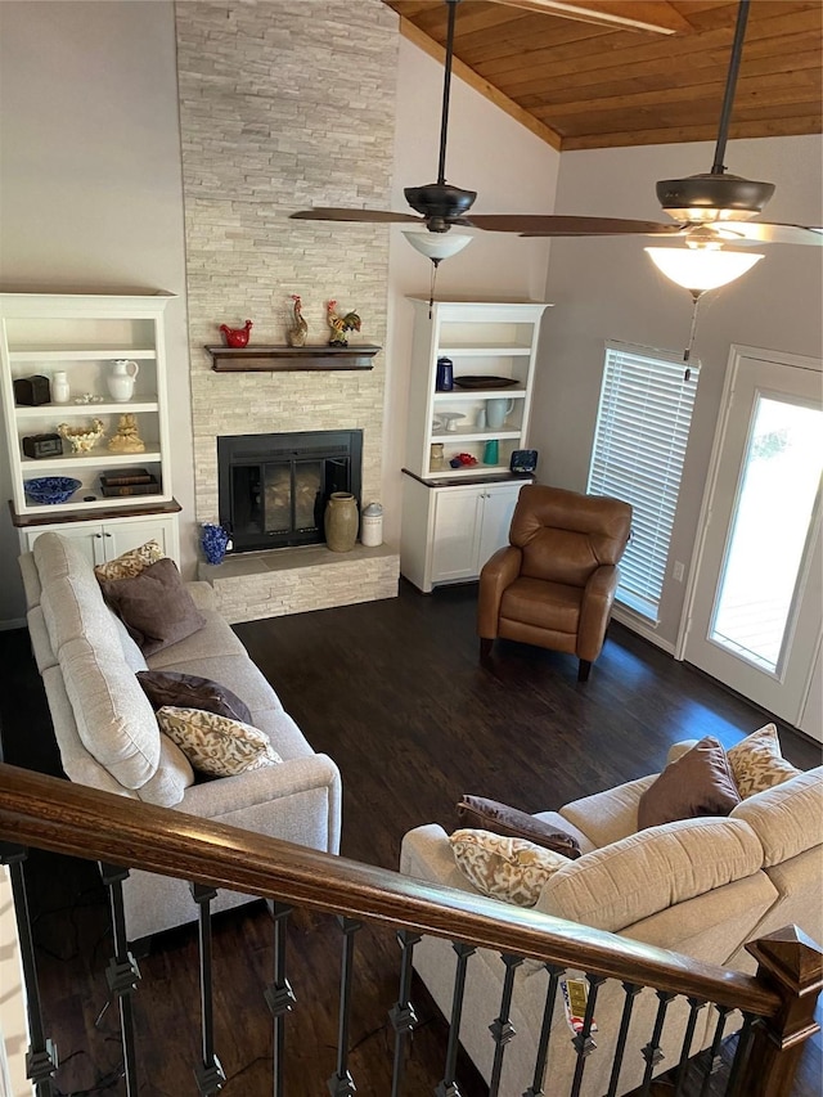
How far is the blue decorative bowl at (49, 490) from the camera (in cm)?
519.1
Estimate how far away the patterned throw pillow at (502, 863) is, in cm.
253.5
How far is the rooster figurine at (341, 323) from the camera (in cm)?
585.2
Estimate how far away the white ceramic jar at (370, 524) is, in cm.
635.2
